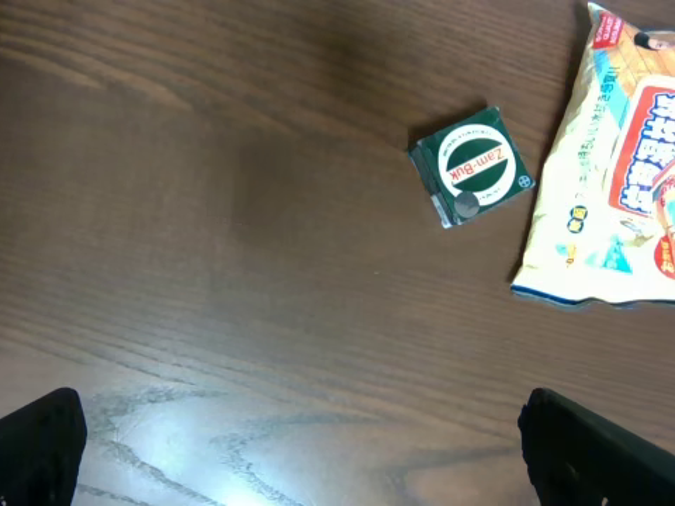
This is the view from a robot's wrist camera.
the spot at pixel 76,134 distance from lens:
284 mm
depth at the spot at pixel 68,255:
279 mm
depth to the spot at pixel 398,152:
330 mm
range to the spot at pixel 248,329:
300 mm
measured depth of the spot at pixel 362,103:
327 mm
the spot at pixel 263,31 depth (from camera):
315 mm
